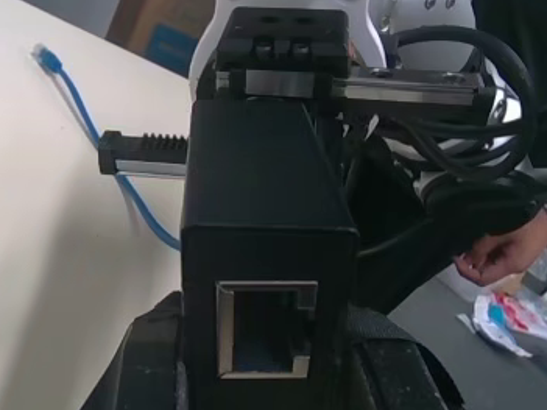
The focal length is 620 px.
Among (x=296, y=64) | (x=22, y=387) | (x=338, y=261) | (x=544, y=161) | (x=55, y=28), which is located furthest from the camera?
(x=55, y=28)

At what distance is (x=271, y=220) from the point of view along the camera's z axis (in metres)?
0.073

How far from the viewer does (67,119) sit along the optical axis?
418mm

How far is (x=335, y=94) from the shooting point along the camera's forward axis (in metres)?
0.169

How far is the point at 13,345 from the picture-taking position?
233mm

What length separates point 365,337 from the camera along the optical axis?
0.263 feet

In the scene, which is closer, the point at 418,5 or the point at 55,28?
the point at 418,5

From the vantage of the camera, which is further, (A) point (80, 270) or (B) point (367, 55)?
(A) point (80, 270)

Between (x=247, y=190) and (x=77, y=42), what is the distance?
0.510 meters

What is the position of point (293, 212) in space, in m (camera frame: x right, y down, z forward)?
(0.002, 0.001, 0.075)

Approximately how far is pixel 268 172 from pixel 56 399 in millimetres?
176

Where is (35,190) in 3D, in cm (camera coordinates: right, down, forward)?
(-13.1, -0.8, 32.9)

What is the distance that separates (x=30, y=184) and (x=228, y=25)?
0.656 ft

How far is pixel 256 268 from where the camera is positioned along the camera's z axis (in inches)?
2.85

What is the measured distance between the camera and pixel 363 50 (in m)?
0.198

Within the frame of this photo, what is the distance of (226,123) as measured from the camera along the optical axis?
10.5 centimetres

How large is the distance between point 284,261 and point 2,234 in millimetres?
251

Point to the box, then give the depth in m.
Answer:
(264, 247), 0.072 m
